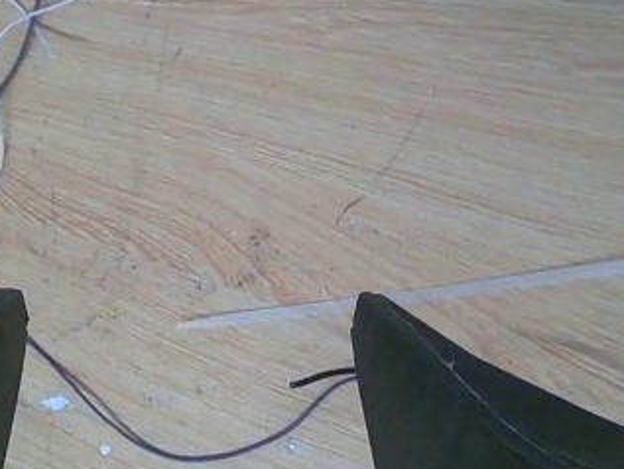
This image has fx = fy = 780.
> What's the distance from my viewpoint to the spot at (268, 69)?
359 millimetres.
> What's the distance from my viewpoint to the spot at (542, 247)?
315 millimetres.
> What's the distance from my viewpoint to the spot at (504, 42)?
330 millimetres.
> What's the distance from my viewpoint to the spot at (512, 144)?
323 millimetres.
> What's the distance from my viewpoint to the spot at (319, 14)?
355 millimetres.
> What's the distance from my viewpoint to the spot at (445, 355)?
113 millimetres.
